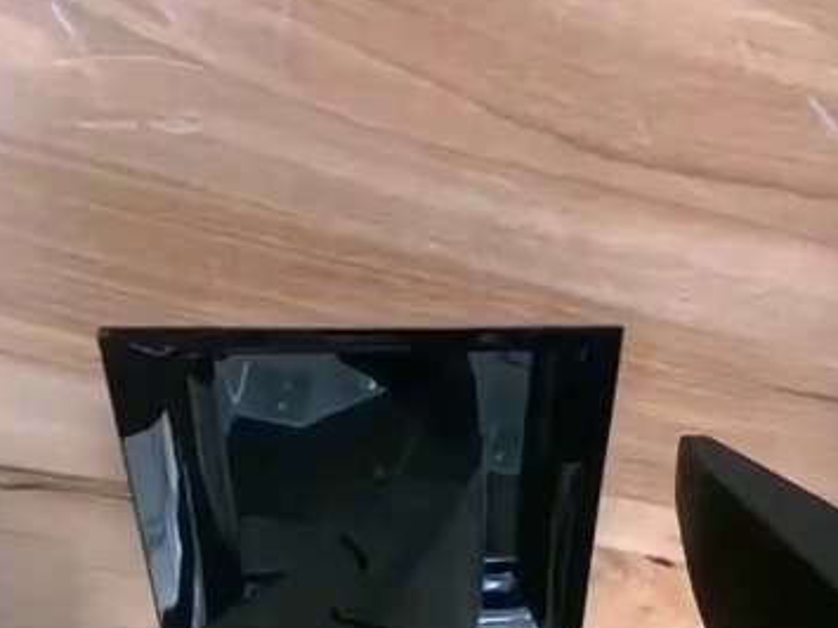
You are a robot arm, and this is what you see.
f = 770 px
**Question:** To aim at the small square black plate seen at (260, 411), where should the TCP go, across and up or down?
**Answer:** Left 1.9 in, then up 0.2 in

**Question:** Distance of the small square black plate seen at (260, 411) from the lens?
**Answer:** 4.5 in

